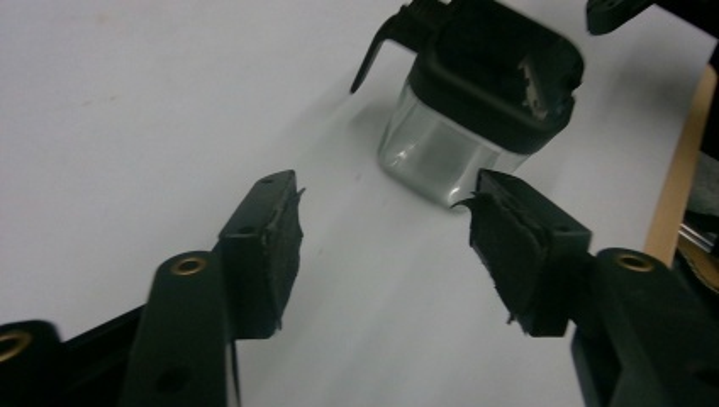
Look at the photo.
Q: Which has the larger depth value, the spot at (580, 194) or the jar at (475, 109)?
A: The spot at (580, 194) sits farther back.
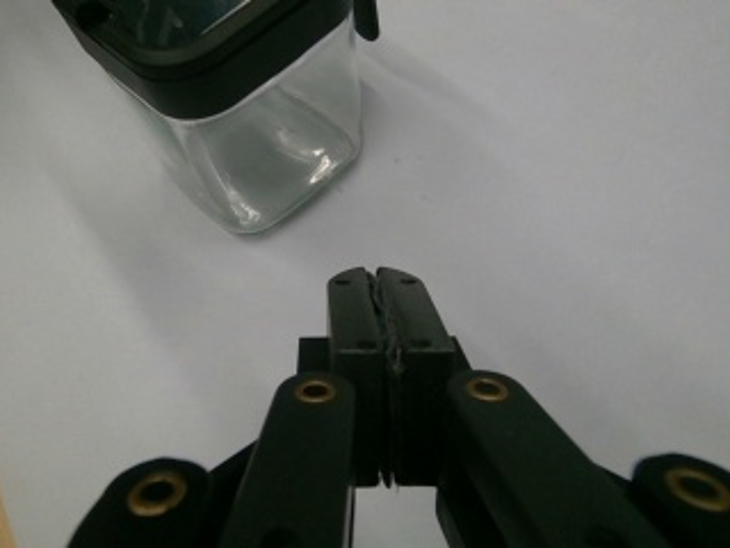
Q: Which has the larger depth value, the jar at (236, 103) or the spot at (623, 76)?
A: The spot at (623, 76) sits farther back.
